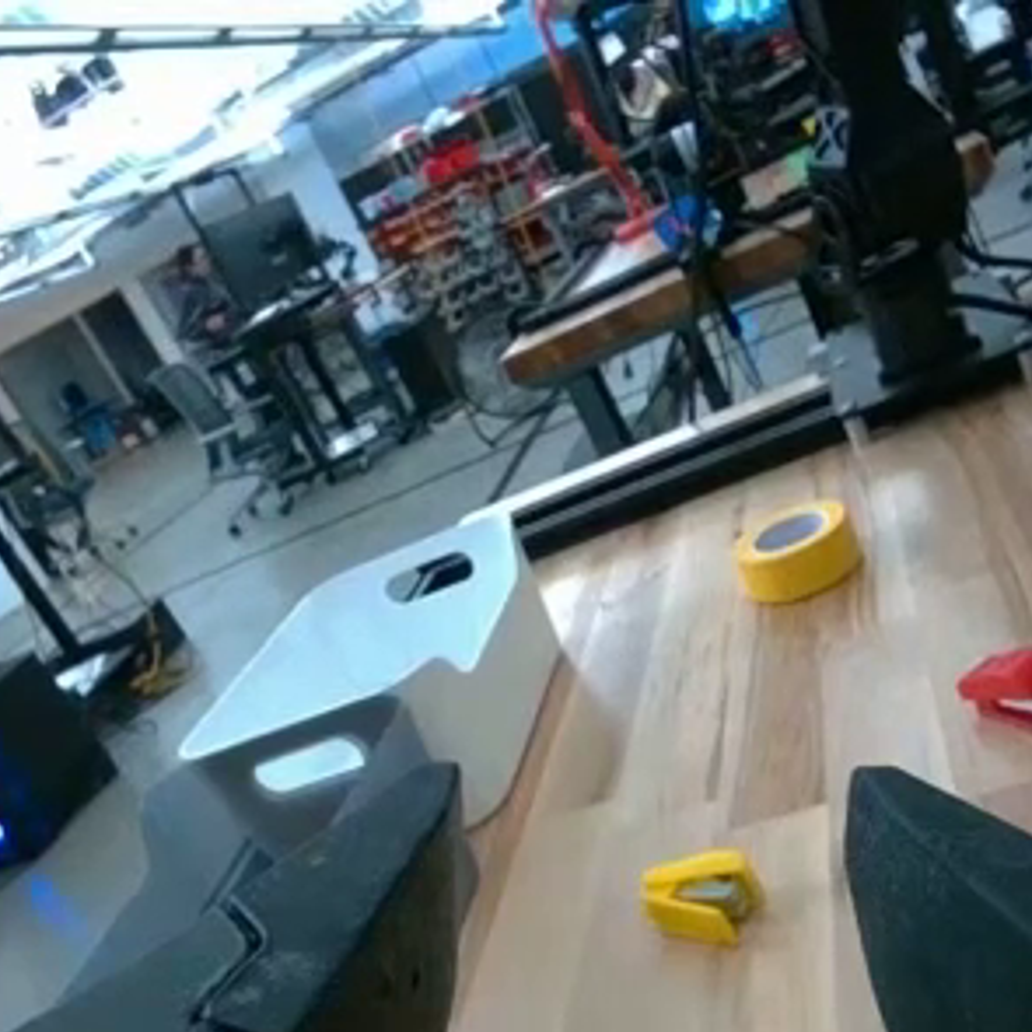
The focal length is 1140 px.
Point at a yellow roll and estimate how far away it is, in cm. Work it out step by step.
Location: (792, 554)
Edge pixels: (741, 572), (850, 535)
Span in the image = √((850 - 741)² + (572 - 535)²) = 115 px
Actual span ≈ 5.7 cm
Depth = focal length × actual span / span in the image = 1140 × 5.7 / 115 = 56.5 cm
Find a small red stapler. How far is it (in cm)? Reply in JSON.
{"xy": [1009, 683], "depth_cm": 40.2}
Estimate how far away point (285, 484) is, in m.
5.311
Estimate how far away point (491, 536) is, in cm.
64.6
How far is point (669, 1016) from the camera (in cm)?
35.8
